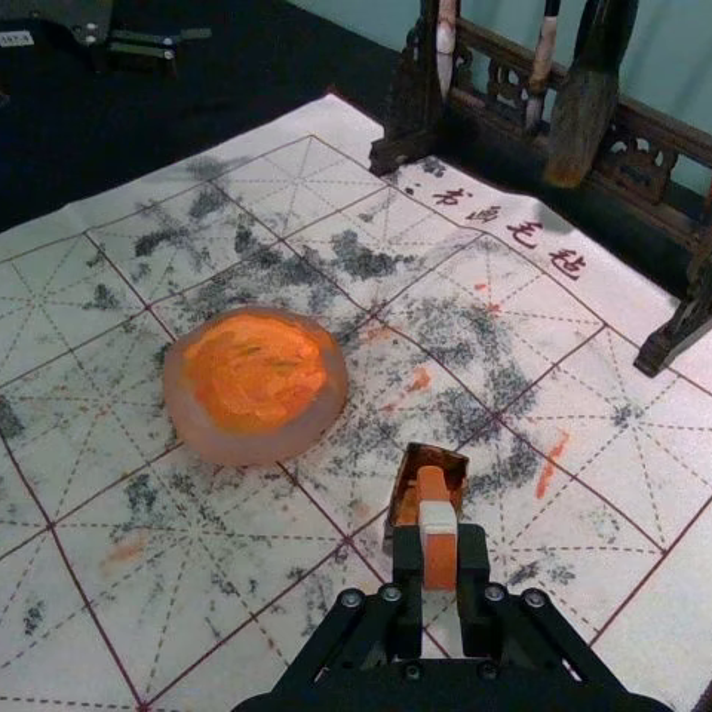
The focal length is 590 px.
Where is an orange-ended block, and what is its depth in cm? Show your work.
Position in the image: (441, 545)
Endpoints: (440, 534), (440, 588)
Size in pixels = 588 - 534 = 54 px
Physical size ~ 1.4 cm
Distance from the camera = focal length * physical size / size in pixels = 590 * 1.4 / 54 = 15.3 cm
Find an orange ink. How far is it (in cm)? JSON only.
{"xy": [254, 370], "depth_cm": 31.1}
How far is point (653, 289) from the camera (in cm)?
36.2
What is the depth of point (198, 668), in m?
0.229
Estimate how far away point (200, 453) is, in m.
0.283
